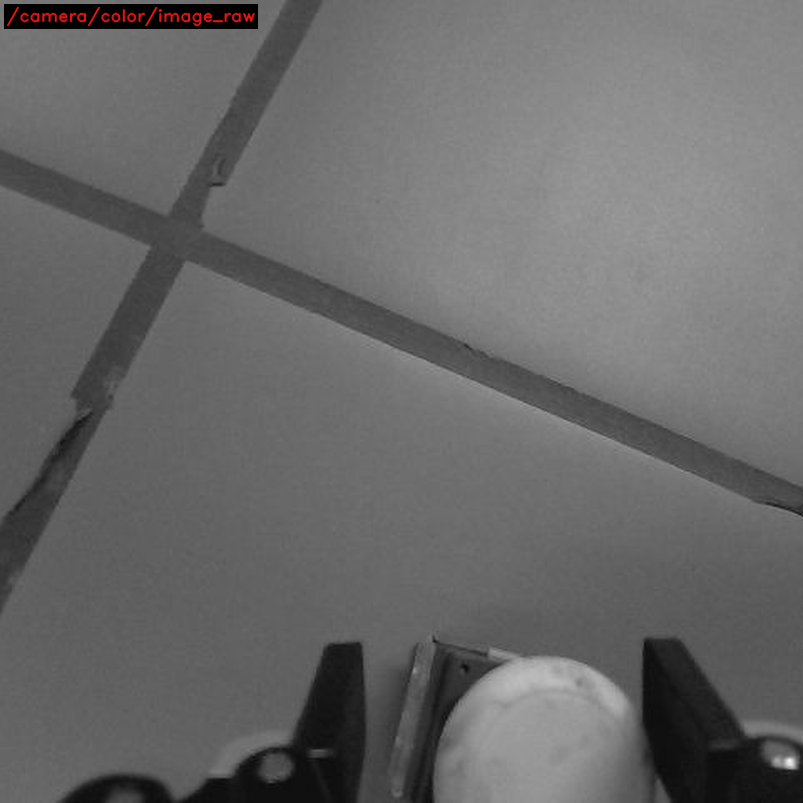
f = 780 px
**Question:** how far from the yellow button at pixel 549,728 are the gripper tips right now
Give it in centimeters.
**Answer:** Straight-line range from the fingertips to the yellow button at pixel 549,728: 3.5 cm.

